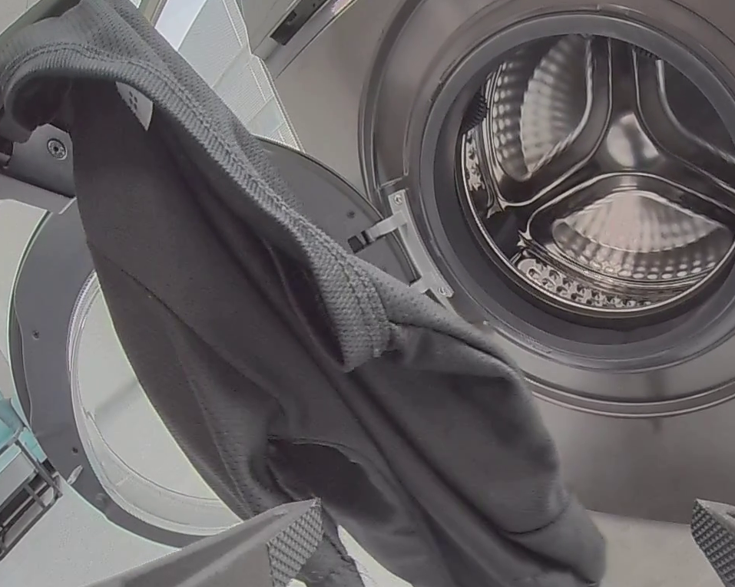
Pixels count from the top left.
> i need the depth for the spot at (681, 572)
In millimetres, please. Just the number.
318
> i need the depth for the spot at (413, 235)
In millimetres, please. Just the number.
433
> i need the depth for the spot at (538, 171)
In millimetres, please. Just the number.
585
> i need the depth for the spot at (577, 328)
In millimetres, please. Just the number.
383
> i need the depth for the spot at (627, 217)
In millimetres, please. Just the number.
503
> i need the depth for the spot at (703, 447)
In millimetres, please. Just the number.
292
